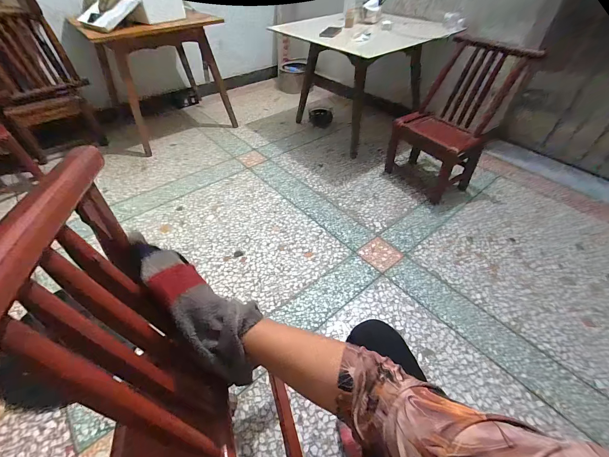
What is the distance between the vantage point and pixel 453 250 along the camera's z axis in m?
1.181

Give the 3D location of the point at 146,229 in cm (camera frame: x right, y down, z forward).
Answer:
(-71.8, 0.2, 127.6)

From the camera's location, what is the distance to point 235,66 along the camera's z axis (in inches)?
97.92

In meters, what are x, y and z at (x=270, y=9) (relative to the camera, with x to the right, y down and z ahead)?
(-0.271, -1.740, 2.224)

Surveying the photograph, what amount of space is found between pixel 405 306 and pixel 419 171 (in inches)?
34.15

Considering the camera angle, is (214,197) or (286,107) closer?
(214,197)

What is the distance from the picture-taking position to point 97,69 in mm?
1796

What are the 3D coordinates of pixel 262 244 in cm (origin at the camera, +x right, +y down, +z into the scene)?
(-18.5, 6.9, 122.3)

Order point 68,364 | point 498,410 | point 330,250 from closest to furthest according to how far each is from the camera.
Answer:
point 68,364 → point 498,410 → point 330,250

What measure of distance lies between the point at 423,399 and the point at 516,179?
4.947 feet

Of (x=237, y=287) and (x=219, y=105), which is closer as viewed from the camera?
(x=237, y=287)

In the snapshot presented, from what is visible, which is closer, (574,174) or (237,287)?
(237,287)

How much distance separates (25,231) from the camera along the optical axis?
224 mm

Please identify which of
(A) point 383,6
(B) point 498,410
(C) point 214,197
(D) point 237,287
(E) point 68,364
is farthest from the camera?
(A) point 383,6

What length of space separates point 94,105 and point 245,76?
4.008 feet

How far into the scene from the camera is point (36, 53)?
5.143ft

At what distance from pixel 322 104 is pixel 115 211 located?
145.9 centimetres

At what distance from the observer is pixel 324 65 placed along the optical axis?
2.185 meters

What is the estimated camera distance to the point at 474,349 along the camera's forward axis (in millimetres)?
919

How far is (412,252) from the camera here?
119.7cm

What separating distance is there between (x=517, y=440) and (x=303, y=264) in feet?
3.157

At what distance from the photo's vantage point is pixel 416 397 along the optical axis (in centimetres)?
28.3

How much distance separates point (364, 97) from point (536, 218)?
1.029 m
